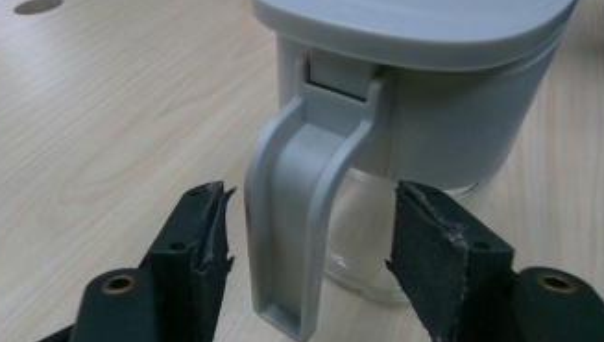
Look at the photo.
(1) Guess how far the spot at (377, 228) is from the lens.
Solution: 189 mm
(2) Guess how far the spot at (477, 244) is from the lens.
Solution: 74 mm
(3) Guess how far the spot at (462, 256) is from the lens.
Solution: 73 mm
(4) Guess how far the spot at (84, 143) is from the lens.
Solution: 235 mm
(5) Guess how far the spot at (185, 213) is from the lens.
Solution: 84 mm
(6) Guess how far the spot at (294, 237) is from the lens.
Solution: 109 mm
